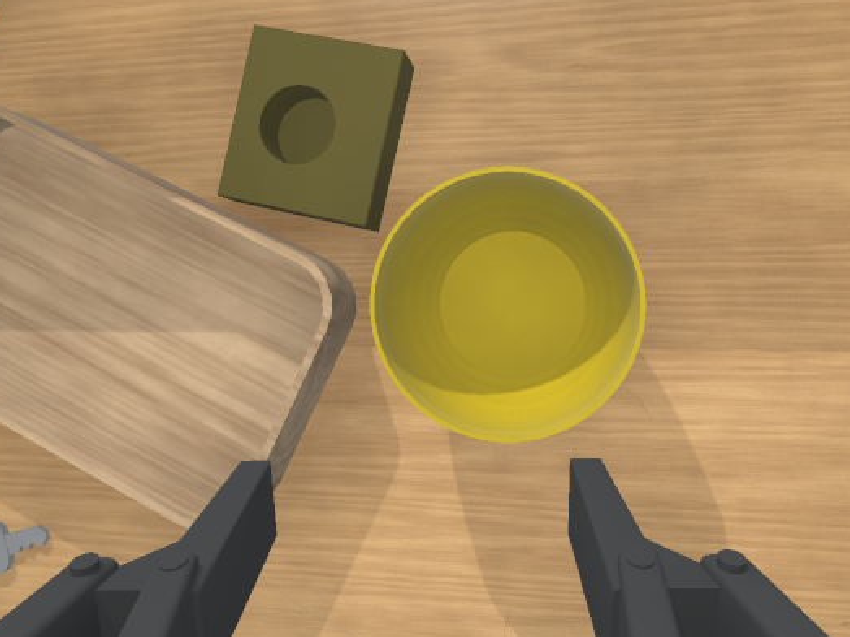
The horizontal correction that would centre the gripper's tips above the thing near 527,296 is 47 mm.
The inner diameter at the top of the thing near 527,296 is 84 mm.
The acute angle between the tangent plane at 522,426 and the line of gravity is 7 deg.
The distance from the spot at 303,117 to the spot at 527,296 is 115 mm.
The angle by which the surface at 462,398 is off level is 68 deg.
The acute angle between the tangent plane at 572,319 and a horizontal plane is 0 deg.
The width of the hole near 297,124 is 30 mm.
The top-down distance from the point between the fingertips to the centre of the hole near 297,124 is 129 mm.
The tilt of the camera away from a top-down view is 11 deg.
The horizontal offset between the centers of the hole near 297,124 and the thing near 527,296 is 104 mm.
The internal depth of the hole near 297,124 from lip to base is 17 mm.
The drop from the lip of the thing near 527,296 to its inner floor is 42 mm.
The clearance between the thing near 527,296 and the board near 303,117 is 21 mm.
